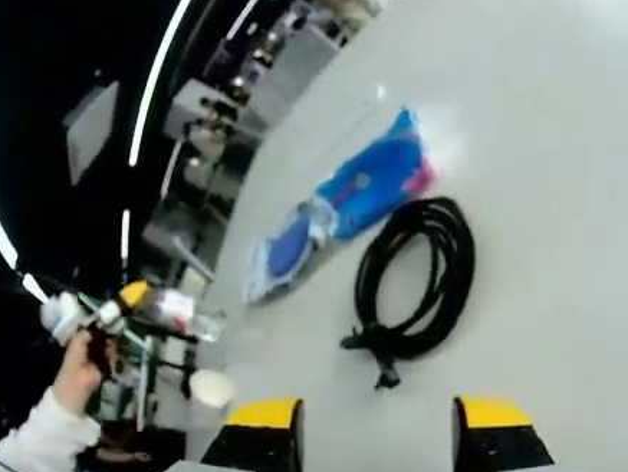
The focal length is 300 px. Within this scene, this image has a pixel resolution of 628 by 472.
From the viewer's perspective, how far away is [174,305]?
1.503 feet

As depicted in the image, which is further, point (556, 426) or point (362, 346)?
point (362, 346)

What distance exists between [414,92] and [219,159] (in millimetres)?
3818

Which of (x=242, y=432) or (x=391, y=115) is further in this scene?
(x=391, y=115)

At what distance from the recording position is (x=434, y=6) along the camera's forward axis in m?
0.409

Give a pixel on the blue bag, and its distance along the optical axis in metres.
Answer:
(348, 205), 0.303 metres

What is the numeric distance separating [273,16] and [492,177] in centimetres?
371.1

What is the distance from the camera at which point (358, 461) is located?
16.8 centimetres

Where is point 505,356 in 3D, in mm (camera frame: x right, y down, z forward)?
(93, 59, 121)

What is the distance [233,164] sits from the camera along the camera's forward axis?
3795mm

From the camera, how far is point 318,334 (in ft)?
0.913

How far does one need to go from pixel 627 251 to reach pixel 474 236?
3.82 inches

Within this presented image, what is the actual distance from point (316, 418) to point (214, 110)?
4.108m

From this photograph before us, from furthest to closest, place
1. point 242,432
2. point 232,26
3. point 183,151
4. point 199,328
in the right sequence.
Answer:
point 183,151
point 232,26
point 199,328
point 242,432

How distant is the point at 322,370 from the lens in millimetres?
249

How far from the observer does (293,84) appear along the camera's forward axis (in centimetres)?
108.6

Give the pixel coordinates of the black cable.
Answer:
(420,277)

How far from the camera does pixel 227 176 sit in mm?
3896

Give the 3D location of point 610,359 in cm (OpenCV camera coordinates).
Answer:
(12.1, 5.0, 7.3)
